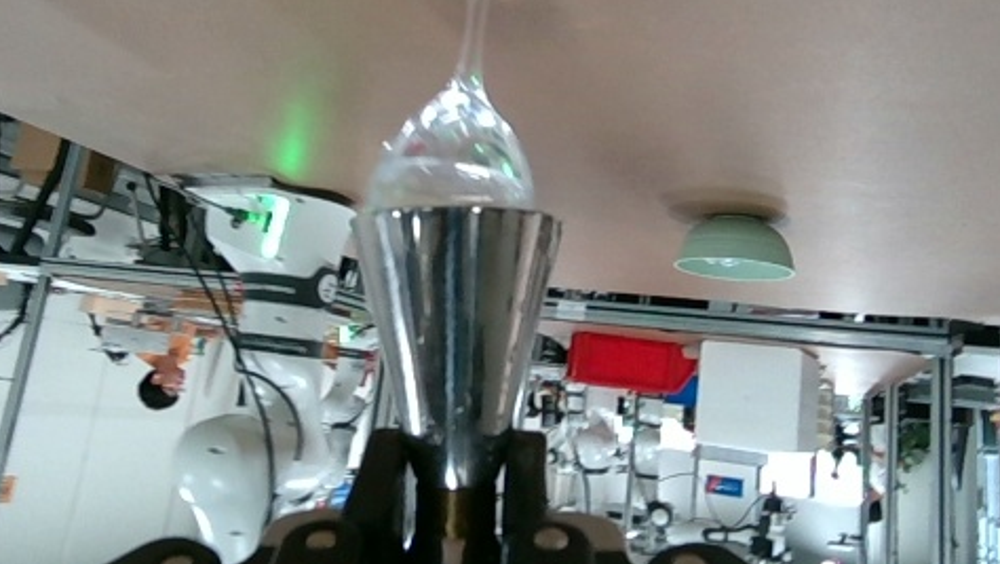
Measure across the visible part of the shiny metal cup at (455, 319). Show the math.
True size ≈ 4.9 cm
Opposite edges: (455, 208), (455, 489)
Size in the image = 489 − 208 = 281 px
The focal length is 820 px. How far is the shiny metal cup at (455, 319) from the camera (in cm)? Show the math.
Depth = focal length × true size / size in the image = 820 × 4.9 / 281 = 14.3 cm
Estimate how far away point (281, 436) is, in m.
0.991
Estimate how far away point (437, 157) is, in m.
0.381
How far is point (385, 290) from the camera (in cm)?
14.6
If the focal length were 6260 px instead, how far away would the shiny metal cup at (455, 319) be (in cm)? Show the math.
Depth = focal length × true size / size in the image = 6260 × 4.9 / 281 = 109.2 cm
